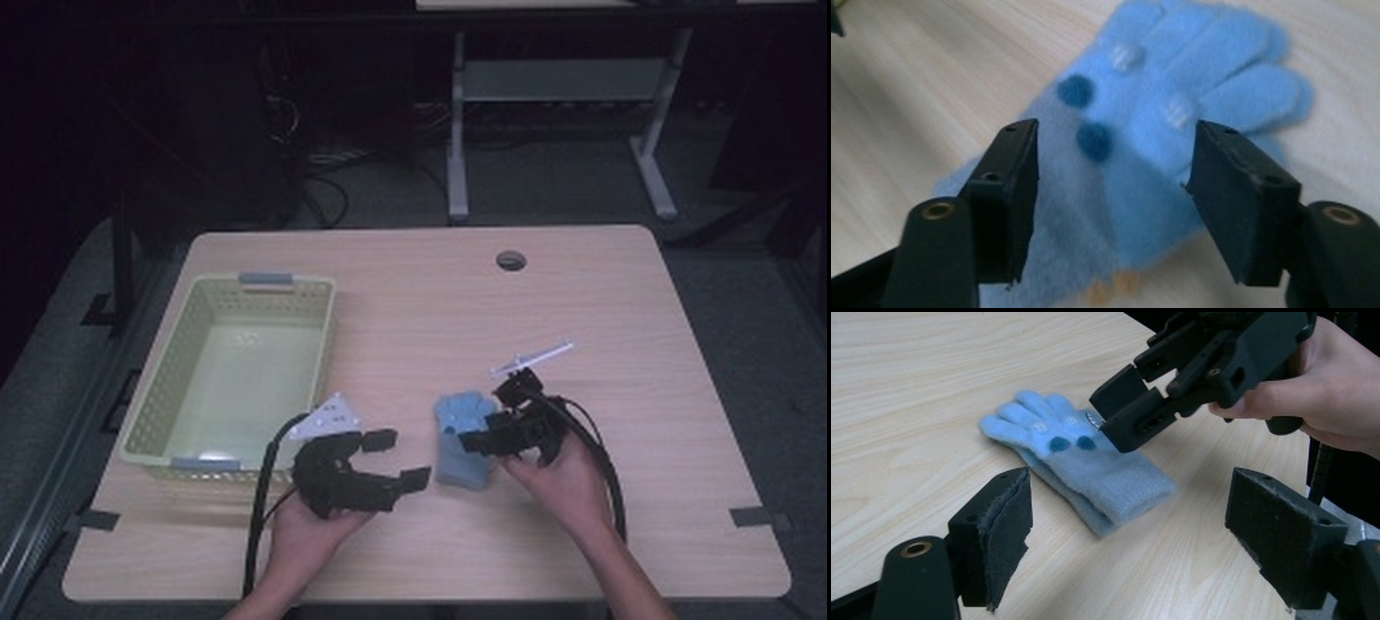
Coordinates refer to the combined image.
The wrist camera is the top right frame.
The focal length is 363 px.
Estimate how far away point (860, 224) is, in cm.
16.9
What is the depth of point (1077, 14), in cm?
17.3
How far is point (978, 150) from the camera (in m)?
0.164
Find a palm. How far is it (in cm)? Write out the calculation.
Location: (1117, 185)
Opposite edges: (1058, 78), (1187, 239)
Apparent size = √((1187 - 1058)² + (239 - 78)²) = 206 px
Physical size ≈ 7.3 cm
Depth = focal length · physical size / apparent size = 363 · 7.3 / 206 = 12.9 cm
